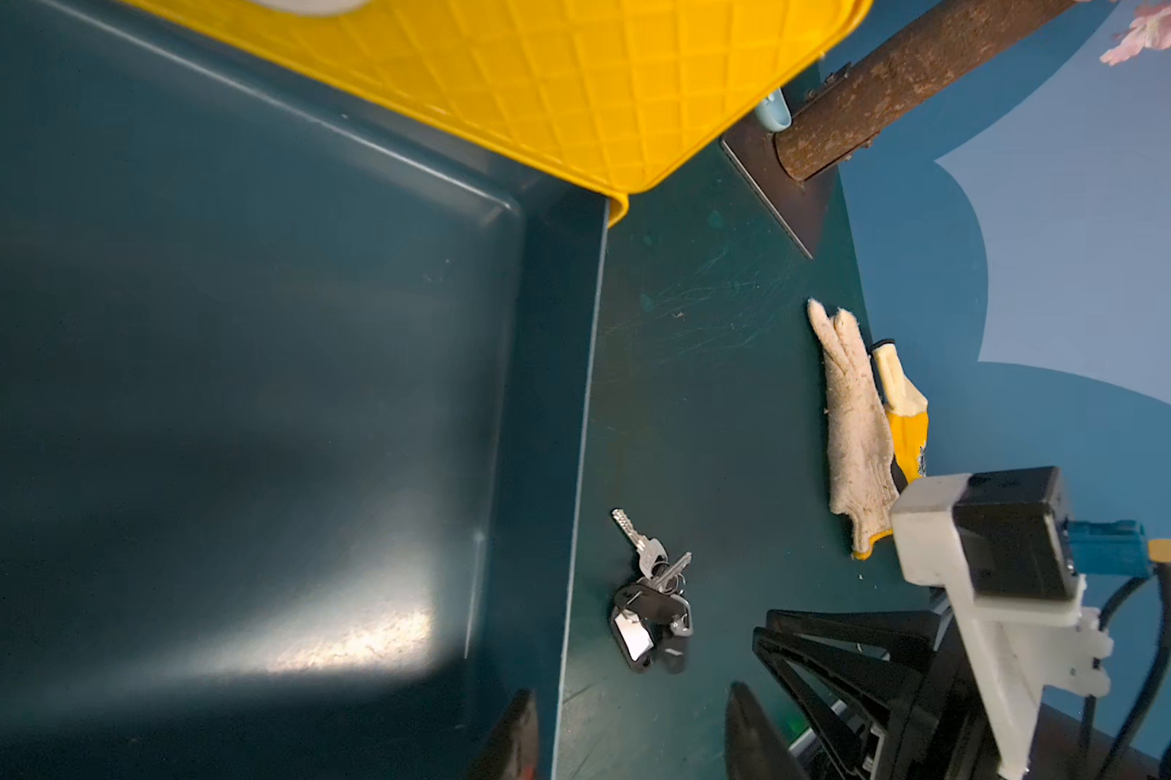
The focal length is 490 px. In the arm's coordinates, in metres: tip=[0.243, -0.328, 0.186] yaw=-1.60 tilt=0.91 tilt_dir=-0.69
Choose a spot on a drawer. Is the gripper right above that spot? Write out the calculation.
Drawer: at (243, 320)
Spot straight below the gripper: (450, 603)
Gap right in the image: about -0.069 m
Gap up in the image: about 0.081 m
Image right, in the arm's axes = (cos(yaw), sin(yaw)) = (cos(-1.60), sin(-1.60)) = (-0.029, -1.000)
Image up, in the arm's axes = (-sin(yaw), cos(yaw)) = (1.000, -0.029)
Move = gap right * image right + gap up * image up = -0.069 * (-0.029, -1.000) + 0.081 * (1.000, -0.029) = (0.083, 0.067) m
Target = tip + move = (0.243, -0.328) + (0.083, 0.067) = (0.326, -0.261) m
Length of the move = sqrt(0.083^2 + 0.067^2) = 0.107 m
Lined up (within 0.02 m)? 0.107 >= 0.02, so no
